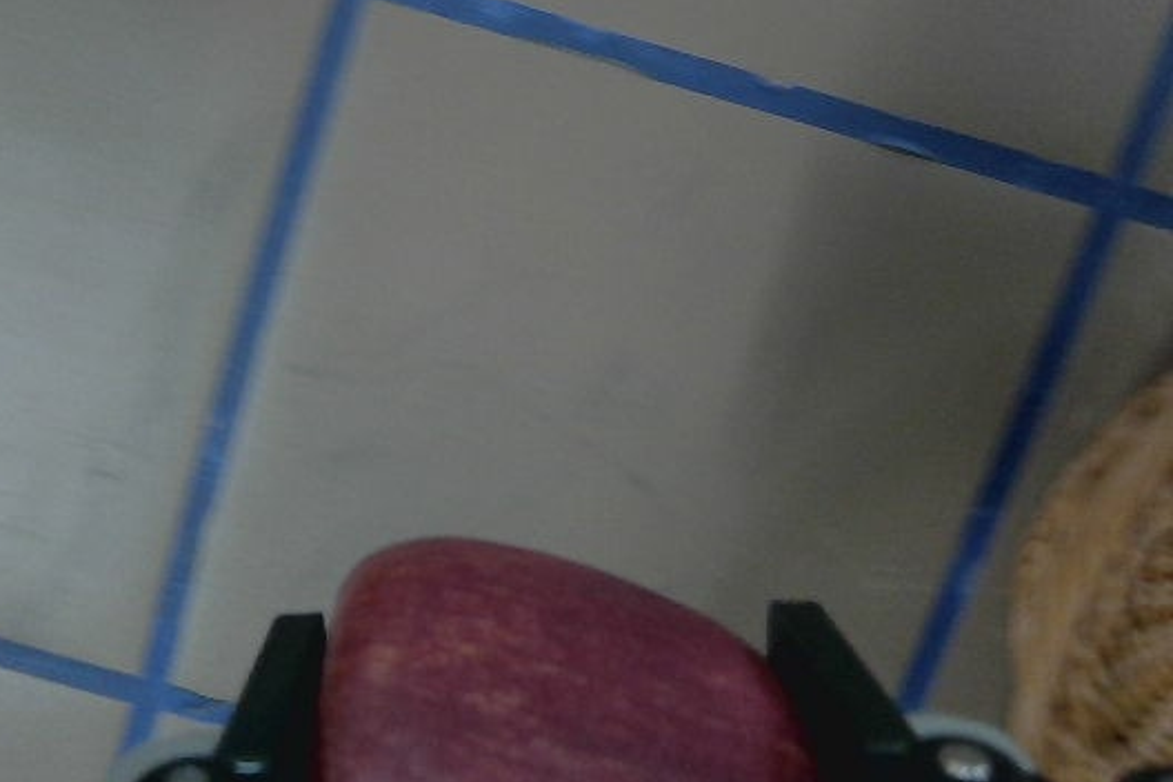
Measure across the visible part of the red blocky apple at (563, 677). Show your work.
Actual span: about 6.1 cm
Edge pixels: (325, 677), (772, 677)
Span in the image = 772 - 325 = 447 px
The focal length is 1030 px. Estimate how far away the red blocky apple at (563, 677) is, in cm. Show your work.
Distance from the camera = focal length * actual span / span in the image = 1030 * 6.1 / 447 = 14.1 cm
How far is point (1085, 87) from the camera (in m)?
0.301
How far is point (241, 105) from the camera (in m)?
0.307
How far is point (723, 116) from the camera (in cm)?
30.5
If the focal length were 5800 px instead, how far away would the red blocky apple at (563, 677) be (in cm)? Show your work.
Distance from the camera = focal length * actual span / span in the image = 5800 * 6.1 / 447 = 79.1 cm
